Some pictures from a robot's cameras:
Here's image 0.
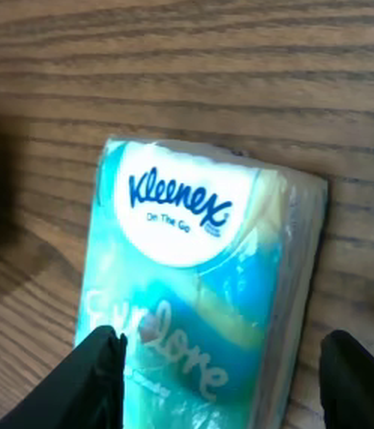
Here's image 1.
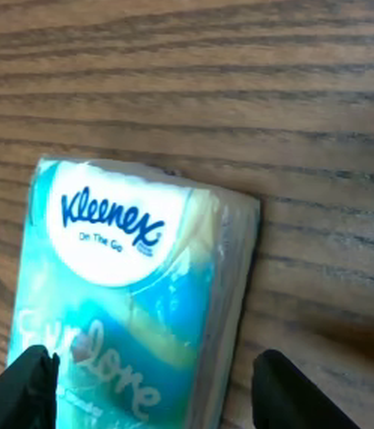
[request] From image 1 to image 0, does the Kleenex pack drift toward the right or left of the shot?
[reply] Right.
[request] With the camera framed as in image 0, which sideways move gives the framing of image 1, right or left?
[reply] Right.
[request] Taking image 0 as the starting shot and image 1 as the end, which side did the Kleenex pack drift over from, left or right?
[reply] Right.
